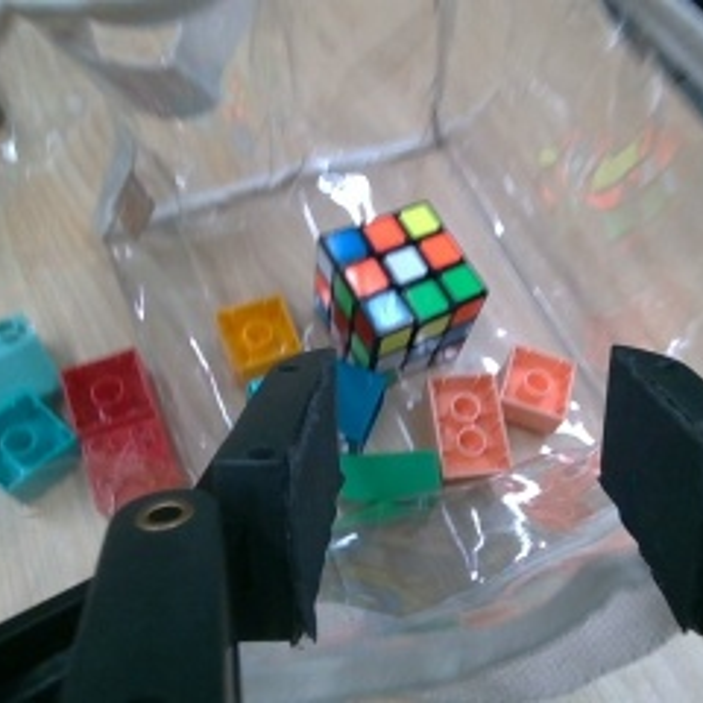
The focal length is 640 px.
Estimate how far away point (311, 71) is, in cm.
39.7
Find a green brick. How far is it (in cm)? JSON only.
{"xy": [385, 475], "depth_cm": 25.7}
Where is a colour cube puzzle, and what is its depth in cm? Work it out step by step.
Location: (396, 282)
Edge pixels: (375, 220), (423, 365)
Size in the image = √((423 − 375)² + (365 − 220)²) = 153 px
Physical size ≈ 7.0 cm
Distance = focal length × physical size ÷ size in the image = 640 × 7.0 ÷ 153 = 29.3 cm
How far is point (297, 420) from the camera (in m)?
0.08
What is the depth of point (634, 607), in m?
0.09
